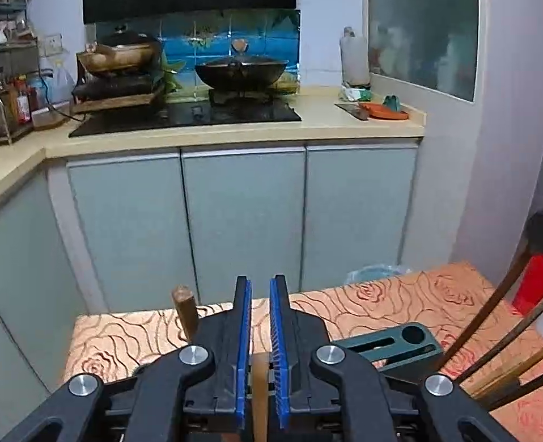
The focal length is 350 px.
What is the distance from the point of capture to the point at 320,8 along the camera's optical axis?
4.196ft

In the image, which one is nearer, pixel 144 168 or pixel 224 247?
pixel 144 168

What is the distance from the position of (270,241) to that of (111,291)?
0.607 metres

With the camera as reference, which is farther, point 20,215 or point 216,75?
point 216,75

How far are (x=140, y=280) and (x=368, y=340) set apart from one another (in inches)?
42.10

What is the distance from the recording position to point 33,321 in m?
0.777

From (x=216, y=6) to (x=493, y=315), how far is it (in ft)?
4.256

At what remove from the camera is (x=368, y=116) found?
1087 millimetres

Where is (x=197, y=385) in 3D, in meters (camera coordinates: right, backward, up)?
(-0.017, -0.075, -0.039)

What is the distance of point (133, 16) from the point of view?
1094 mm

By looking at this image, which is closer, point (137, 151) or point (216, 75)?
point (137, 151)

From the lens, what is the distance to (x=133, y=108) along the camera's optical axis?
1.180 m

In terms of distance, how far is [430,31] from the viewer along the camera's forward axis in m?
0.887

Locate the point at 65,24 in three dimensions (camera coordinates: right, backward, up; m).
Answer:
(-0.881, -1.135, 0.836)

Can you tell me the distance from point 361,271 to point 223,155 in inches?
24.95

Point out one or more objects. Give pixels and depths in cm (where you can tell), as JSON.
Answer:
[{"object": "darker chopstick", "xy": [186, 314]}, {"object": "light wooden chopstick", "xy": [259, 405], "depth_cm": 11.1}, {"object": "dark green utensil holder", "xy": [387, 345], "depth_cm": 23.1}]

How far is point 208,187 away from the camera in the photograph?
1.019m

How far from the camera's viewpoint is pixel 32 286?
0.800 m
